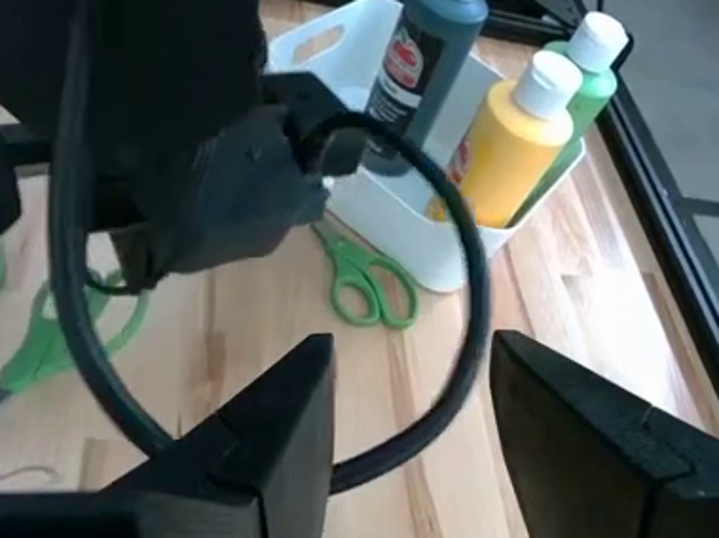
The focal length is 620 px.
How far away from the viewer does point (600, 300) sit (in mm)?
455

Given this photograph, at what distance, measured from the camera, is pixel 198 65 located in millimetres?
135

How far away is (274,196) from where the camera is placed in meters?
0.206

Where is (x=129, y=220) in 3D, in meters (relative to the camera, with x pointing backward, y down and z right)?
(-0.226, -0.018, -0.084)

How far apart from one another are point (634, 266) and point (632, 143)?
0.141 metres

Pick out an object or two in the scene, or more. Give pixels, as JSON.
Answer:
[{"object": "glossy black cable", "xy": [477, 305]}]

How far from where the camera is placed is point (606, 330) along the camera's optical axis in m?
0.439

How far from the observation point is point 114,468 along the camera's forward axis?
0.300 m

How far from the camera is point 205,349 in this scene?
34.8 cm

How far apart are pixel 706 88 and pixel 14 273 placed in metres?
2.859

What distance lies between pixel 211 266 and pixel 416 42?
0.738ft

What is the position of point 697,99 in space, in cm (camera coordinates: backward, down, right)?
(-247.9, -69.0, 137.4)

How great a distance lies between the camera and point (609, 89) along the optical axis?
0.360m

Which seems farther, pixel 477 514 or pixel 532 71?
pixel 477 514

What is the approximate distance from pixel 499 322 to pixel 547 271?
0.068 meters

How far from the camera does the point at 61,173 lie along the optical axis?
0.457ft

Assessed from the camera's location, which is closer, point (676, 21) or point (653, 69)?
point (653, 69)

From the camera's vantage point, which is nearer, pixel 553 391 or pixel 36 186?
pixel 553 391
